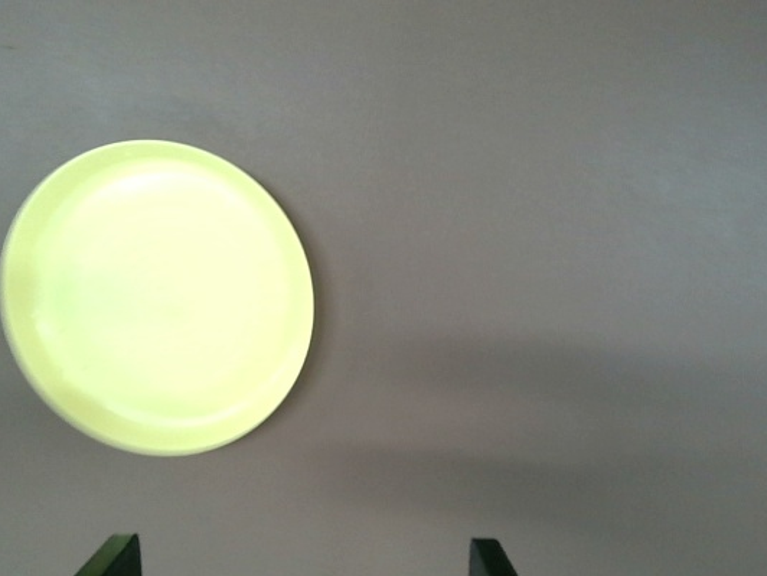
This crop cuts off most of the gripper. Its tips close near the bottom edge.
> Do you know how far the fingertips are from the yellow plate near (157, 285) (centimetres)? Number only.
22.6
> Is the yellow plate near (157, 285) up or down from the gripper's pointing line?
up
